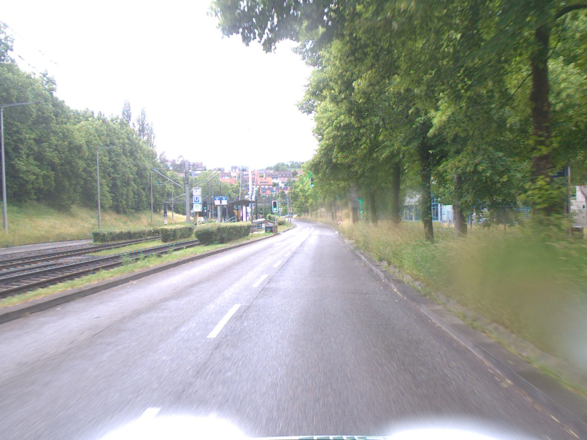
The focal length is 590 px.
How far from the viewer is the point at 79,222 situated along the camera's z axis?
7234cm

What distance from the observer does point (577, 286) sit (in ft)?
19.1

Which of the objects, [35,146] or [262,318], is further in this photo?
[35,146]

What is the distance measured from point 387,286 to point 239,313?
5.41 metres

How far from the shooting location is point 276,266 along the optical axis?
20.4 metres

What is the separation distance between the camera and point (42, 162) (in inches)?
2615

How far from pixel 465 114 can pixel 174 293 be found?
281 inches

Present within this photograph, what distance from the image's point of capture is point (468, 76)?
11053mm

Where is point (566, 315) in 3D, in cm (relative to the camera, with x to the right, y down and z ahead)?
(268, 90, 573)

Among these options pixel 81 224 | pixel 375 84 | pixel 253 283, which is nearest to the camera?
pixel 375 84

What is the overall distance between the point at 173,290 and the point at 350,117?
929 cm

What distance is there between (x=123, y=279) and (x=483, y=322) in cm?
963

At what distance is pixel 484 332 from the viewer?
24.6 feet

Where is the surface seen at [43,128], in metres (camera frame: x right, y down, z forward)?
(-27.43, -9.62, 66.13)

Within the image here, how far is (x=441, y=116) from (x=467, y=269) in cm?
613

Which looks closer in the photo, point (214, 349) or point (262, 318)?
point (214, 349)

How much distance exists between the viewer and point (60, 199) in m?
72.4

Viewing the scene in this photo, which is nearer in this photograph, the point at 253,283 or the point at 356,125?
the point at 253,283

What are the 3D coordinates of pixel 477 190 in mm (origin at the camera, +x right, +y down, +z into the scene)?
(5053, -771, 16095)

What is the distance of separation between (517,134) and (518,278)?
10.2m

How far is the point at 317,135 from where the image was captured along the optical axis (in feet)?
78.8

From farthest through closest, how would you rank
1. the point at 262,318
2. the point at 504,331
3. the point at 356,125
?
the point at 356,125, the point at 262,318, the point at 504,331

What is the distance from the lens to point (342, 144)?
25.5m
